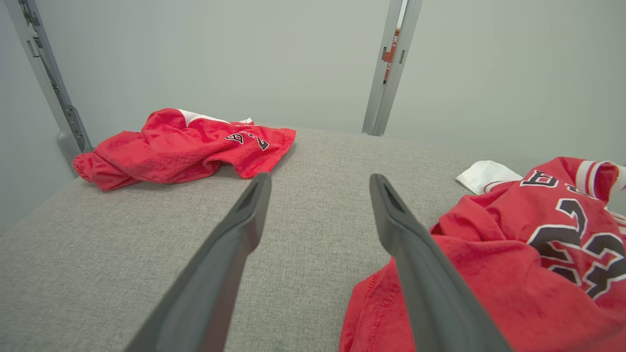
The estimated depth of the spot at 345,14 from the camera is 619 millimetres.
The estimated depth of the spot at 495,191 from the camera is 250 millimetres.
The estimated depth of the spot at 169,110 from the camera is 353 millimetres.
The estimated depth of the spot at 420,33 from the camera is 633 millimetres.
The estimated depth of the spot at 522,202 from the camera is 212 millimetres.
The estimated depth of the spot at 230,172 from the camera is 307 millimetres.
